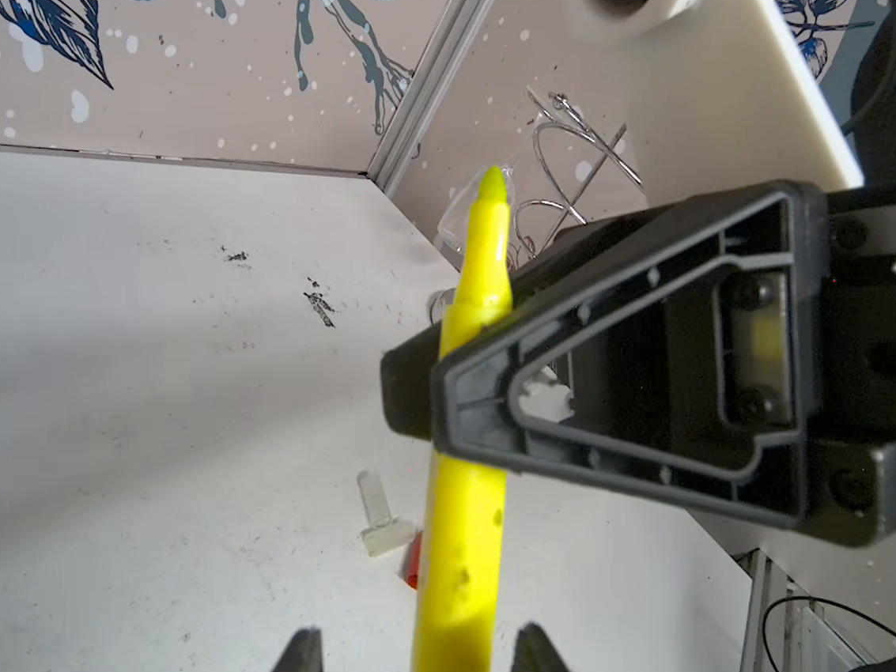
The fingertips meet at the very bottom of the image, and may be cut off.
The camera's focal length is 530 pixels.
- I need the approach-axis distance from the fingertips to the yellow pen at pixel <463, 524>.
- Around 8 mm to go.
